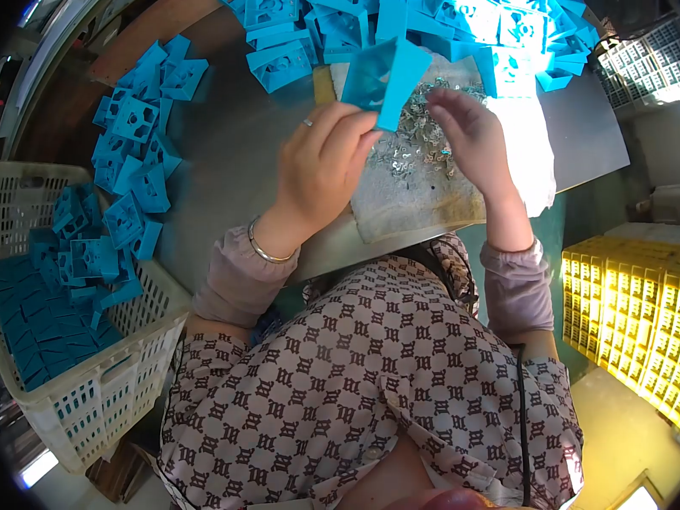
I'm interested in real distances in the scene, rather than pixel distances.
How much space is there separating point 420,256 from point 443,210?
10.9 centimetres

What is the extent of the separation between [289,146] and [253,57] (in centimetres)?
25.1

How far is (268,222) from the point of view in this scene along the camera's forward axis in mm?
245

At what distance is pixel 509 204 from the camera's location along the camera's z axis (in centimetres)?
23.1

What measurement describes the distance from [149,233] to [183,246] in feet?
0.253

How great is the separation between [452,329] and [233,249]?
0.775 ft

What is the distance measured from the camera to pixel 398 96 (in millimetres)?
178

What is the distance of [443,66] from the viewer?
0.311m

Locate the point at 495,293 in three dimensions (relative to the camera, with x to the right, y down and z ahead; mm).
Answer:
(198, 51, 290)

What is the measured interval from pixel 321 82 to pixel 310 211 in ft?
0.874

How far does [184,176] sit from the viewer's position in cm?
41.9

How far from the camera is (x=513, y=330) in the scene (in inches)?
11.22

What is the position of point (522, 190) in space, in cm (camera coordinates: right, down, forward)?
(28.9, -10.1, 33.2)

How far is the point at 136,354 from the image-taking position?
0.289 m

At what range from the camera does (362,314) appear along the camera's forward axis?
26.5 cm

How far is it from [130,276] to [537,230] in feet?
5.123

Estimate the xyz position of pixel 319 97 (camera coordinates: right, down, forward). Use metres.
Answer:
(-0.034, -0.239, 0.348)

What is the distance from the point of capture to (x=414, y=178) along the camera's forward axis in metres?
0.349
